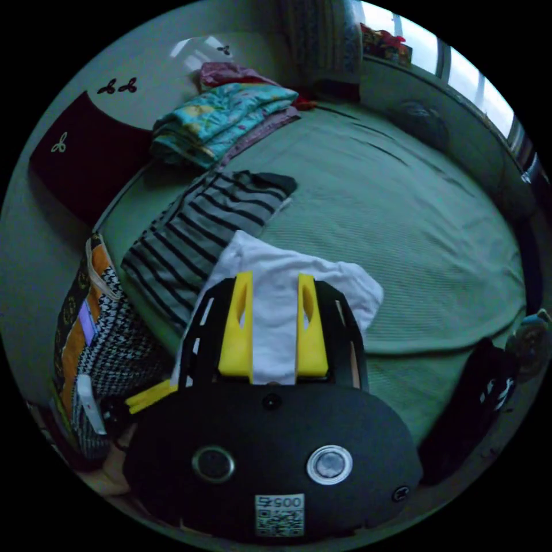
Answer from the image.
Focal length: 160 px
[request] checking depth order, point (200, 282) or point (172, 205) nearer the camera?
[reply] point (200, 282)
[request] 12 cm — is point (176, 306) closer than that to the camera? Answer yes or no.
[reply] No.
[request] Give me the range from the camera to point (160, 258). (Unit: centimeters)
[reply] I'd estimate 30.5 cm.
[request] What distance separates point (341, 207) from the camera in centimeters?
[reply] It's roughly 32.7 cm from the lens.
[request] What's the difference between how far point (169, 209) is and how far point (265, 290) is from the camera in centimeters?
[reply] Looks like 6.2 cm.
